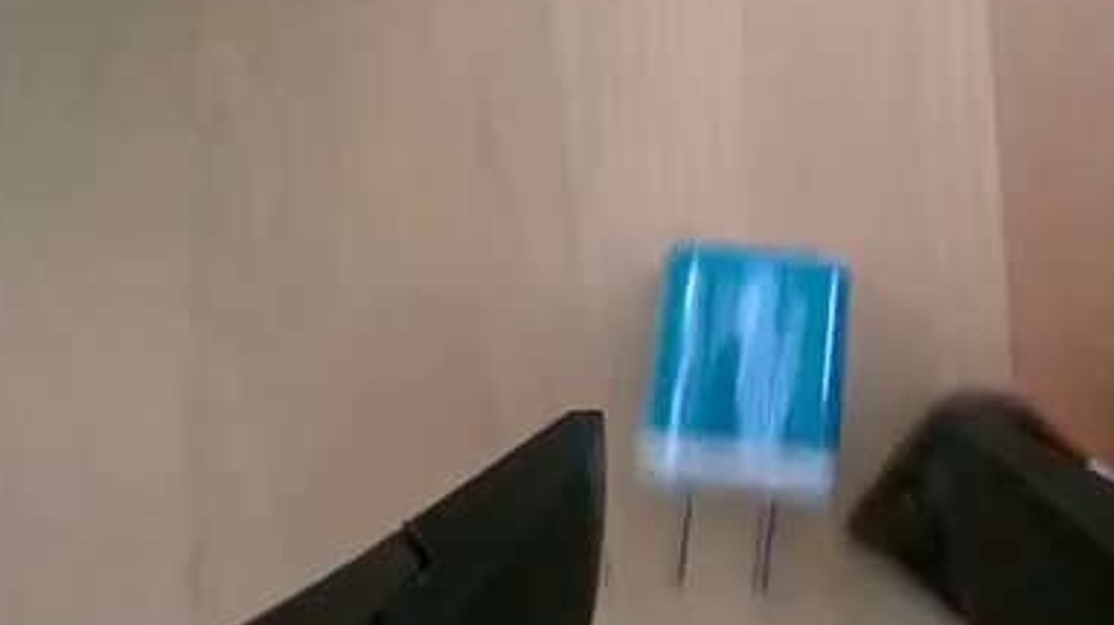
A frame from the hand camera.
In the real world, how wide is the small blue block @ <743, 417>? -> 2.6 centimetres
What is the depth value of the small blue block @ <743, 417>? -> 13.3 centimetres
